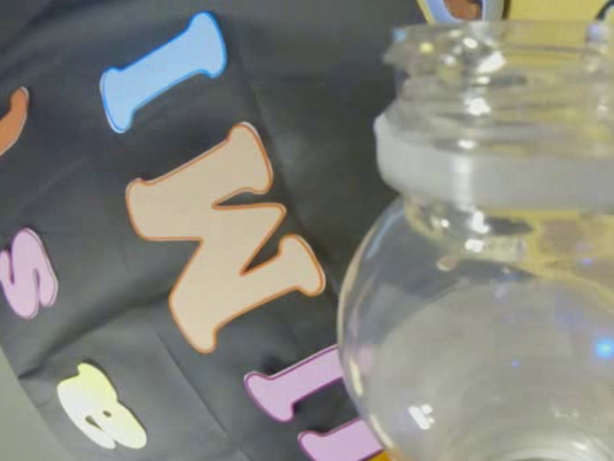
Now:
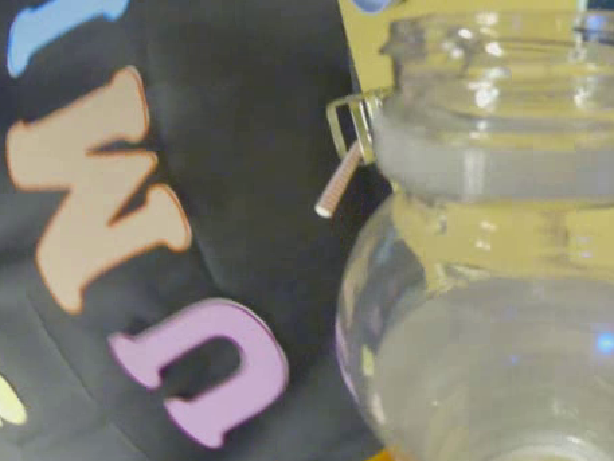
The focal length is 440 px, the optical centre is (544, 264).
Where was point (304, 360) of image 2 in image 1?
hidden
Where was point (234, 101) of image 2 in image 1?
[355, 148]
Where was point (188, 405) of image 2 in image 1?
[321, 438]
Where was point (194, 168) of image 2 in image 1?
[323, 217]
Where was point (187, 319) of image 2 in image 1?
[323, 359]
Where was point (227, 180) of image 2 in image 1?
[358, 224]
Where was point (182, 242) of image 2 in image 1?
[316, 288]
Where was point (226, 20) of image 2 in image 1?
[330, 70]
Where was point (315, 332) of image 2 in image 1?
hidden
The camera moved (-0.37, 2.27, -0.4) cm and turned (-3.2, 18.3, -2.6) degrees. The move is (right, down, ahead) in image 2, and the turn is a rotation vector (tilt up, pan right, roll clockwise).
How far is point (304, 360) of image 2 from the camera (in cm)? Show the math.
Same point in image 1: hidden, so can't triangulate
Depth by eye ≈ 71.0 cm
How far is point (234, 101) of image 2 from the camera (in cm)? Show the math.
Same point in image 1: (355, 148)
Lens distortion: too large to triangulate
Depth by eye ≈ 53.3 cm
